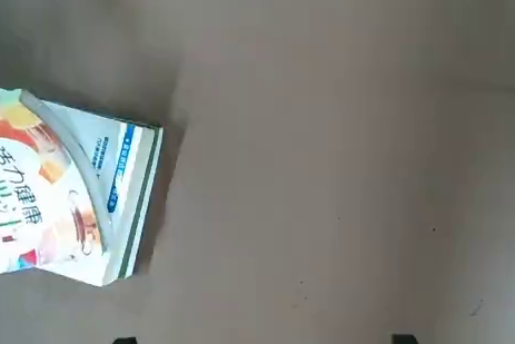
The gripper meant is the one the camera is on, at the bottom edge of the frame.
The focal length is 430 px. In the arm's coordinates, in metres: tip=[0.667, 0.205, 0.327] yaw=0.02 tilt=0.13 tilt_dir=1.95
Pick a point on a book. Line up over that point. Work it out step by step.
Book: pixel (45, 183)
Going straight down, the gripper lands at: (300, 239)
Error right in the picture ≈ -0.248 m
Error up in the picture ≈ 0.064 m
Picture right, in the arm's axes = (cos(yaw), sin(yaw)) = (cos(0.02), sin(0.02)) = (1.000, 0.020)
Picture up, in the arm's axes = (-sin(yaw), cos(yaw)) = (-0.020, 1.000)
Move = error right × picture right + error up × picture up = -0.248 × (1.000, 0.020) + 0.064 × (-0.020, 1.000) = (-0.249, 0.059) m
Target = tip + move = (0.667, 0.205) + (-0.249, 0.059) = (0.418, 0.264) m
Distance to move = √((-0.249)² + 0.059²) = 0.256 m
Lined up already (within 0.02 m)? 0.256 ≥ 0.02, so no
